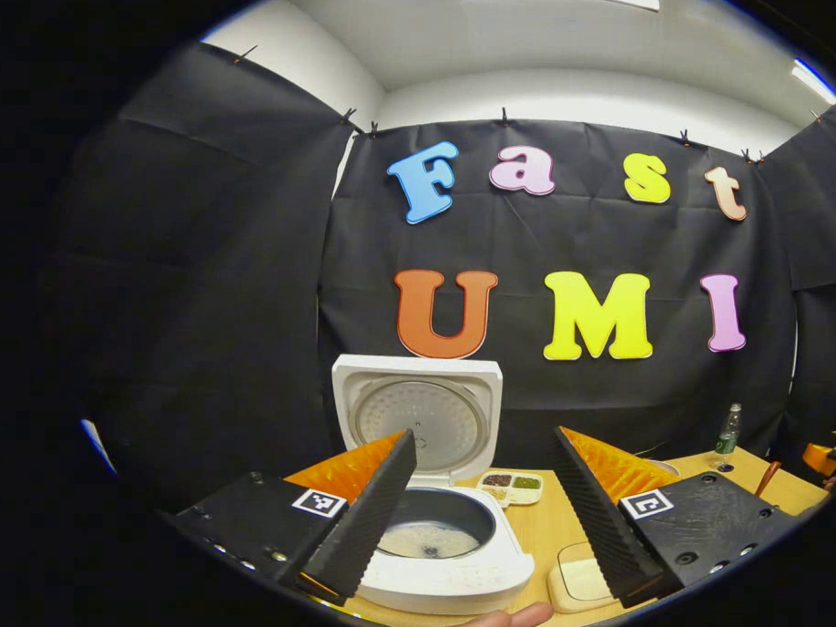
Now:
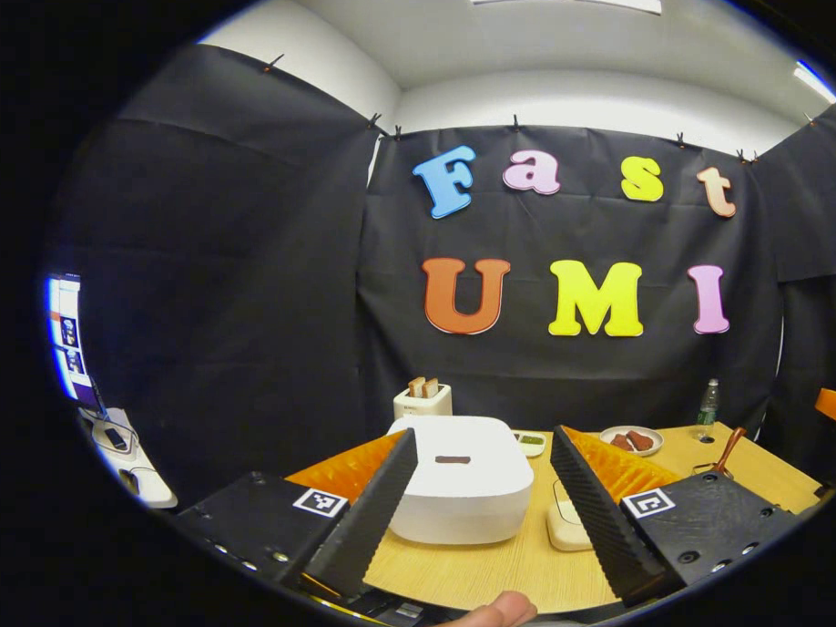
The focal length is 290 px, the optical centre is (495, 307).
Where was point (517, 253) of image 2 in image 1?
[506, 264]
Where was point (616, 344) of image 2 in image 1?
[622, 368]
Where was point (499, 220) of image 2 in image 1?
[485, 225]
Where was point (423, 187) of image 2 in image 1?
[397, 188]
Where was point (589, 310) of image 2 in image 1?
[591, 329]
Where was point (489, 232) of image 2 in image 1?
[473, 240]
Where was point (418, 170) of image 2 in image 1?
[393, 169]
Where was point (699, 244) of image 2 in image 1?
[711, 251]
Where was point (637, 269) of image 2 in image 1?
[644, 280]
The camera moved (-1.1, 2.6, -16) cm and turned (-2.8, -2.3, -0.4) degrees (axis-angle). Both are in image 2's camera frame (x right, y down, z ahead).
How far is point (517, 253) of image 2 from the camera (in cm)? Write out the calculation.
In image 1: (506, 264)
Lens distortion: small
With the camera's turn undone = (506, 264) rotated by (2.8, 2.3, 0.4) degrees = (518, 249)
Parallax in y = 249 − 253 = -4 px, too small to triangulate
Estimated depth ≈ 102.9 cm
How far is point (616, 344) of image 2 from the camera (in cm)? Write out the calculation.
In image 1: (622, 368)
Lens distortion: too large to triangulate
Estimated depth ≈ 95.9 cm
